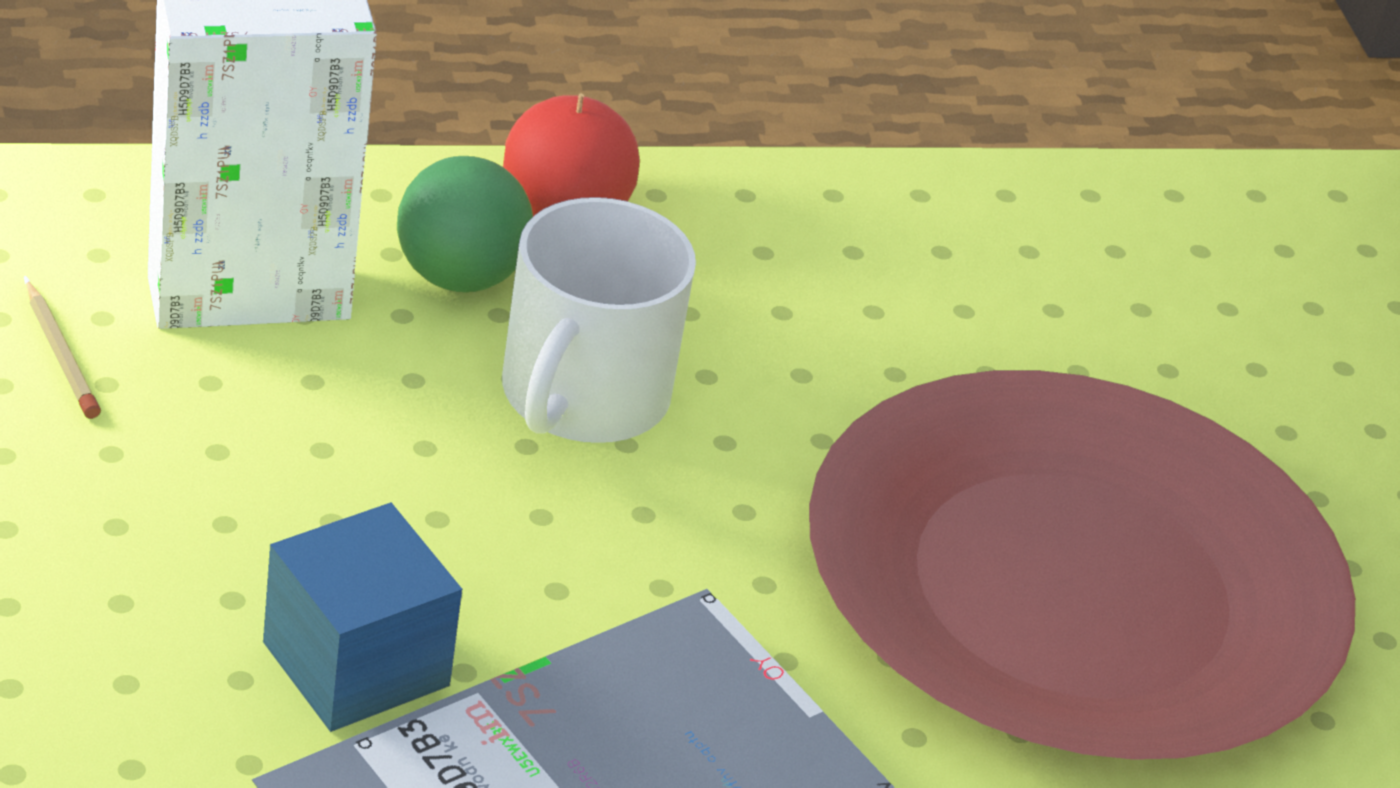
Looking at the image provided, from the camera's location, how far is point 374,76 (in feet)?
10.319

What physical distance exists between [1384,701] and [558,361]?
40.3 centimetres

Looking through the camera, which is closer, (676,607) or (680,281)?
(676,607)

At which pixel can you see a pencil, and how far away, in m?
(63,353), 1.447 m

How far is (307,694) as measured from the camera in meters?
1.312

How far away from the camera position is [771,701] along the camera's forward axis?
4.360 ft

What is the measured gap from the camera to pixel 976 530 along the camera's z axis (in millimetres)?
1450

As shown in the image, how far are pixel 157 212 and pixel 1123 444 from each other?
1.547ft

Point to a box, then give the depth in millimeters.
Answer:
(258, 159), 1428 millimeters

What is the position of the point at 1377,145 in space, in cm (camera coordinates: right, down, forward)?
(71.9, -26.4, 330.9)

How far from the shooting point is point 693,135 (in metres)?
3.147

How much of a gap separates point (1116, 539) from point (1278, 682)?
0.114 metres

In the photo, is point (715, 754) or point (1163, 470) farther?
point (1163, 470)

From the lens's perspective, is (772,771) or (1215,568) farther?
(1215,568)

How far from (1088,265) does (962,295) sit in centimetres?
7.8

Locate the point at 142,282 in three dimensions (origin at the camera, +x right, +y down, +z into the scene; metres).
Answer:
(-0.269, -0.054, 1.505)

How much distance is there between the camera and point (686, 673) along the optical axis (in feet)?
4.378

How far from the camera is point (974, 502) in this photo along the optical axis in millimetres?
1465

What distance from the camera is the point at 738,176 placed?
1.639 m
